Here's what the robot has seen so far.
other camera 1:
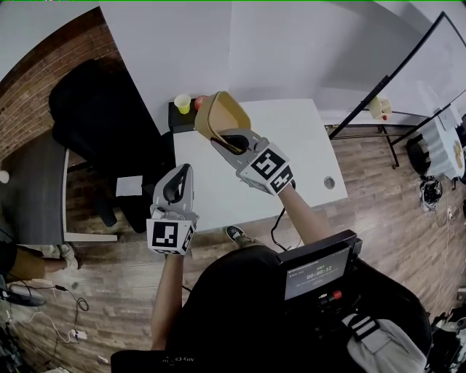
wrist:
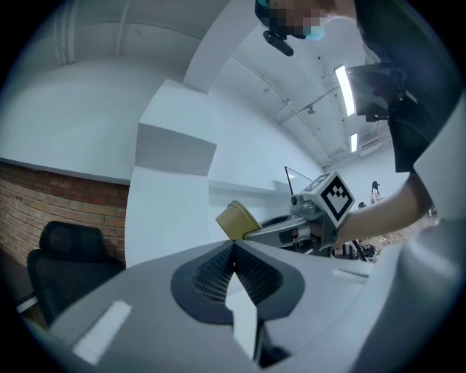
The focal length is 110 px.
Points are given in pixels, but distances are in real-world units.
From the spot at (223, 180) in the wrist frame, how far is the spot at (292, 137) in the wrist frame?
Around 257.7 centimeters
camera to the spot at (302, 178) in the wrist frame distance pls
Around 133.5 centimeters
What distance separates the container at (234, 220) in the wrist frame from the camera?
Around 19.1 centimeters
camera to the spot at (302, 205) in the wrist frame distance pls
Around 16.5 centimeters
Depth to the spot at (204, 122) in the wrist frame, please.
Around 58.3 centimeters
